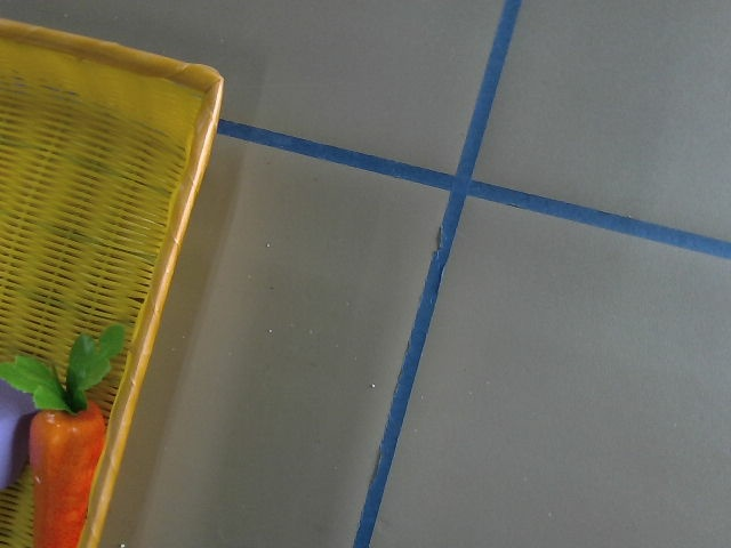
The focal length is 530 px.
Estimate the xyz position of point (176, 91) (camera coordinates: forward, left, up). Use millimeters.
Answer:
(304, 110, 104)

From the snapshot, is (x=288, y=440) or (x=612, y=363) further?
(x=288, y=440)

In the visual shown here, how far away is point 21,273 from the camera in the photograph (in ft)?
1.20

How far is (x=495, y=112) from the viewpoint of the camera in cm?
33.7

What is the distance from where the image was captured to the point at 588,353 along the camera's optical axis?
333 mm

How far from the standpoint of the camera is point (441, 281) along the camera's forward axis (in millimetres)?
343

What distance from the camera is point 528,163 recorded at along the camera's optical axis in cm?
33.6

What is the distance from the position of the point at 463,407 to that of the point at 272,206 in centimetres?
18.3

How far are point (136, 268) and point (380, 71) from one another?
210 millimetres

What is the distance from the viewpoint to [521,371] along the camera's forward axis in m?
0.34

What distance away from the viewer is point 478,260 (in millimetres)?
340

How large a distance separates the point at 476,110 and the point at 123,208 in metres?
0.24

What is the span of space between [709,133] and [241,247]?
0.30 meters

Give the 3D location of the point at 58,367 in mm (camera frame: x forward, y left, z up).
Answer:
(366, 214, -66)

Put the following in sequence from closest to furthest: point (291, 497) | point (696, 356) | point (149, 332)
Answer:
point (149, 332) → point (696, 356) → point (291, 497)

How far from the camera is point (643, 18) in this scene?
325 millimetres

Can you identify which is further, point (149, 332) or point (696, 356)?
point (696, 356)

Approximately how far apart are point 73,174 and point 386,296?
0.23 metres

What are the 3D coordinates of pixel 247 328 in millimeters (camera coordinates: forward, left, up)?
(358, 81, -38)

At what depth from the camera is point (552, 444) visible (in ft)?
1.10

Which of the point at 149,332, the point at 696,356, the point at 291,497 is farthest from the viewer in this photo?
the point at 291,497

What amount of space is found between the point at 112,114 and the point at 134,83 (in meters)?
0.06
